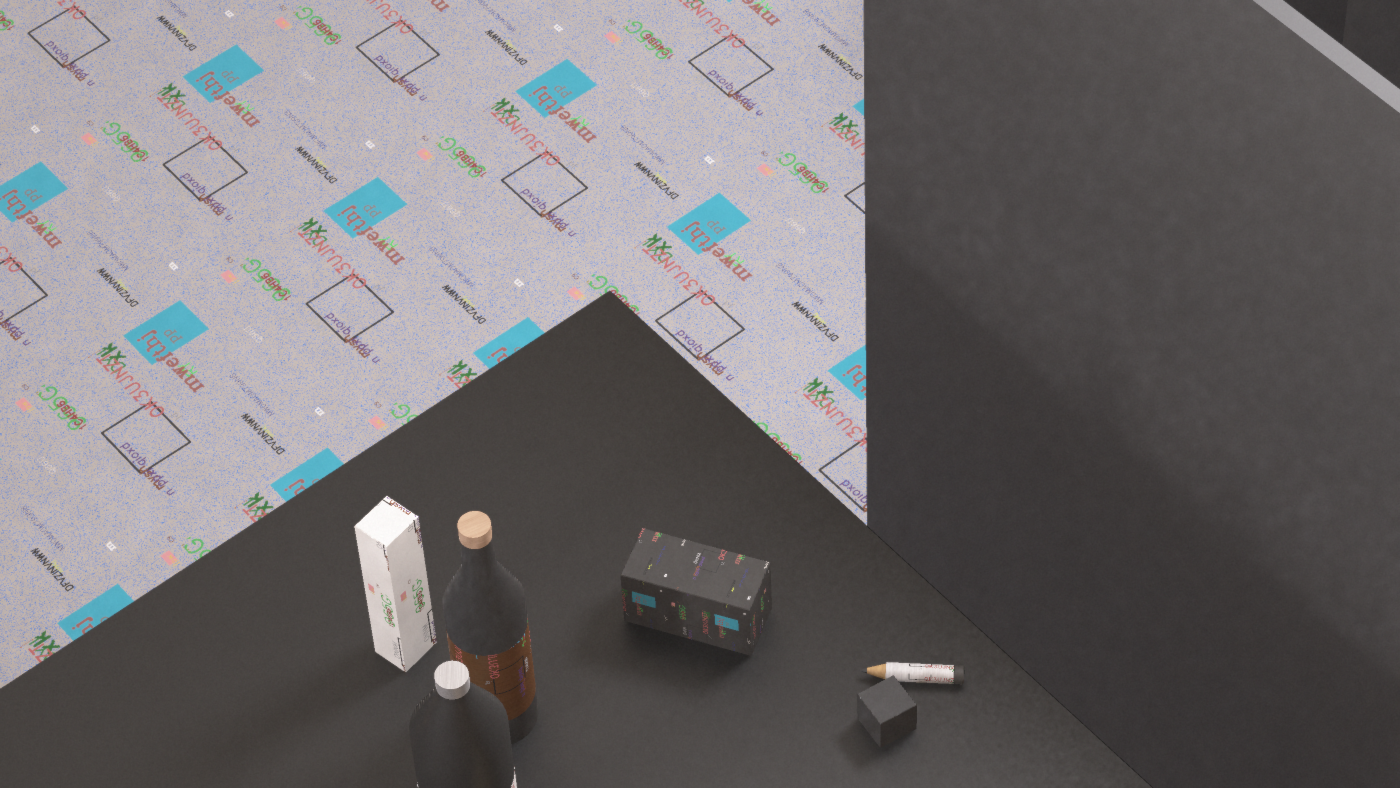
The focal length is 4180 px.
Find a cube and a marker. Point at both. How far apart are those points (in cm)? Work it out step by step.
Cube: pixel (886, 711), depth ≈ 392.1 cm
Marker: pixel (919, 672), depth ≈ 397.7 cm
Gap in the image plane ≈ 4.7 cm
Depth gap = 397.7 − 392.1 = 5.6 cm
Straight-line distance = √(gap in the image plane² + depth gap²) = √(4.7² + 5.6²) = 7.3 cm
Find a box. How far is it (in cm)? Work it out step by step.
Location: (696, 591)
Opposite edges: (622, 571), (770, 611)
Span in pixels = √((770 − 622)² + (611 − 571)²) = 153 px
Physical span ≈ 14.7 cm
Distance from the camera = focal length × physical span ÷ span in pixels = 4180 × 14.7 ÷ 153 = 401.6 cm
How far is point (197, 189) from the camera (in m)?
5.496
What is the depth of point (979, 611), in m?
4.895
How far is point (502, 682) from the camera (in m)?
3.881
